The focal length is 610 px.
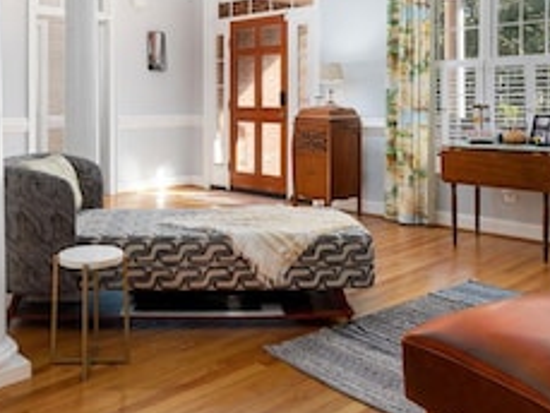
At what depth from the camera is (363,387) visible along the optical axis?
2.60m

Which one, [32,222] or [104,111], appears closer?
[32,222]

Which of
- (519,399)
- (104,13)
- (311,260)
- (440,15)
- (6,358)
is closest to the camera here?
(519,399)

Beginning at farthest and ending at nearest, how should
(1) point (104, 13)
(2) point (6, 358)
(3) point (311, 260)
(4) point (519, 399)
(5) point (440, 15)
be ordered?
(1) point (104, 13)
(5) point (440, 15)
(3) point (311, 260)
(2) point (6, 358)
(4) point (519, 399)

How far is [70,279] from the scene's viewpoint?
9.70ft

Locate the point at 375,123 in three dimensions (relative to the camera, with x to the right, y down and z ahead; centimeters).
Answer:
(90, -82, 586)

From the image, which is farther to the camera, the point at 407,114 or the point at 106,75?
the point at 106,75

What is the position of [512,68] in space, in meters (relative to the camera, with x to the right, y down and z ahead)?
(1.83, -1.13, 5.01)

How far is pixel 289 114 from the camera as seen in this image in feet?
21.9

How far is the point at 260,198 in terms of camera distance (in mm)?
6874

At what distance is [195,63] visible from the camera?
744cm

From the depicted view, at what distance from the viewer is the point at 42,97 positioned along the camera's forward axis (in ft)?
19.3

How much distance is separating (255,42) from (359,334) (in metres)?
4.52

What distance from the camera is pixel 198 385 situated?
2.54 m

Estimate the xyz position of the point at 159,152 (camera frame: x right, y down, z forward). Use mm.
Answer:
(-1429, -688, 7283)

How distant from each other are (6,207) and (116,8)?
14.1 ft

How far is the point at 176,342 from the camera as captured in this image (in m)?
2.93

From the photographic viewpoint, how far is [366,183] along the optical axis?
6.03 meters

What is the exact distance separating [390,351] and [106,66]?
15.8ft

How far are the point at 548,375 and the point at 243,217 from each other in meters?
1.94

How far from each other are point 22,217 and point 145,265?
24.6 inches

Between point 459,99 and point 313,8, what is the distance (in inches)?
70.1

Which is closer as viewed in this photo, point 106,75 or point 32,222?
point 32,222
